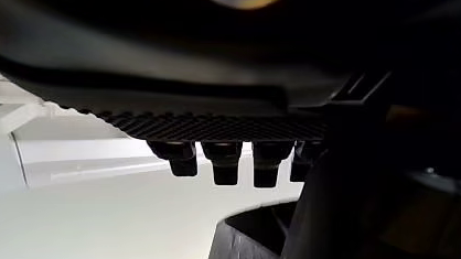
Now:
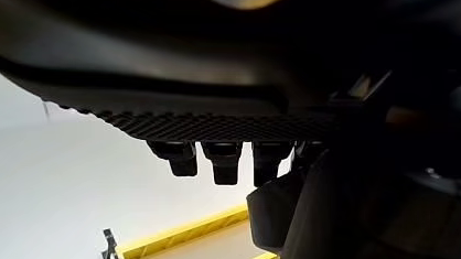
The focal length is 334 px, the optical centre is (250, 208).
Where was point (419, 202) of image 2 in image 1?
on the gripper
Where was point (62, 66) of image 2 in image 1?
on the gripper
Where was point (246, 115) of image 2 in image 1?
on the gripper
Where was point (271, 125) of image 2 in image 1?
on the gripper
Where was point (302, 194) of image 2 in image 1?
on the gripper
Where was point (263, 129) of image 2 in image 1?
on the gripper
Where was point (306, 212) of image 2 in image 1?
on the gripper
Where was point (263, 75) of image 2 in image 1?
on the gripper
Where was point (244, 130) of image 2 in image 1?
on the gripper
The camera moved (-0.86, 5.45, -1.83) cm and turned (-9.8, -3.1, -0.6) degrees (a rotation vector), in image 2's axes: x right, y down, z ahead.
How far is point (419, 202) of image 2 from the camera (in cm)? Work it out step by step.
In image 1: it moves with the camera, so can't triangulate
Depth: about 6.0 cm
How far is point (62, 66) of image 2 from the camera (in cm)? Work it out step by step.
In image 1: it moves with the camera, so can't triangulate
Depth: about 6.1 cm
